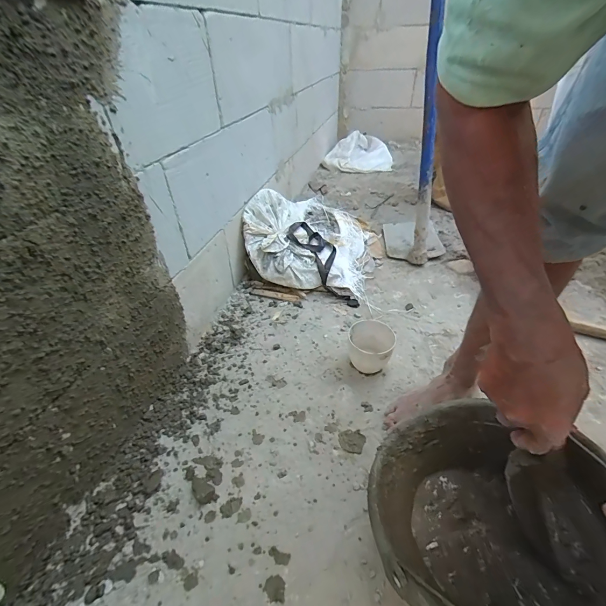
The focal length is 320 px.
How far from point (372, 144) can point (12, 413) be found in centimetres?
223.9

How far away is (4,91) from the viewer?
318mm

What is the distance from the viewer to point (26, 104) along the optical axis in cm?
33.9

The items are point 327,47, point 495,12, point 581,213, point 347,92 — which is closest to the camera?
point 495,12

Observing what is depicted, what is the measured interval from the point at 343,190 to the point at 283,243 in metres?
0.829

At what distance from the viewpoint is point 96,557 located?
448 millimetres

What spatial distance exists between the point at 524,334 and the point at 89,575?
0.611 metres

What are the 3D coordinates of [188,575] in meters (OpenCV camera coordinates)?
(-0.156, 0.372, 0.433)

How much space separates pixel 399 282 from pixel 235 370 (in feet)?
1.778

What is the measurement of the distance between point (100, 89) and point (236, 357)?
20.96 inches

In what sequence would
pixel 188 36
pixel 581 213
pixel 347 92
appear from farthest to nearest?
pixel 347 92, pixel 188 36, pixel 581 213

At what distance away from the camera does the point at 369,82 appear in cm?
216.2

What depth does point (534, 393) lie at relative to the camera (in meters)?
0.274

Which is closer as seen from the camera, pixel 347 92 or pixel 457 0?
pixel 457 0

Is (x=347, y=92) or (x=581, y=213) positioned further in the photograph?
(x=347, y=92)

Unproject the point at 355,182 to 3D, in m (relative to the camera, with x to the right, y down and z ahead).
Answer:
(0.277, -0.639, 1.680)

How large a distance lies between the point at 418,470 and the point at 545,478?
5.95 inches

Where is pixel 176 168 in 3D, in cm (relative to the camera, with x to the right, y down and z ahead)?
(-23.9, -25.5, 60.3)

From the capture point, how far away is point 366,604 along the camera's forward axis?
0.403m

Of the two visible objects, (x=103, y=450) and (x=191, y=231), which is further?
(x=191, y=231)

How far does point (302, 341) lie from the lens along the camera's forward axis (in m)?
0.776

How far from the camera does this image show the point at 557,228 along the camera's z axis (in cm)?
35.7

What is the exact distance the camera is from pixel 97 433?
0.499 metres
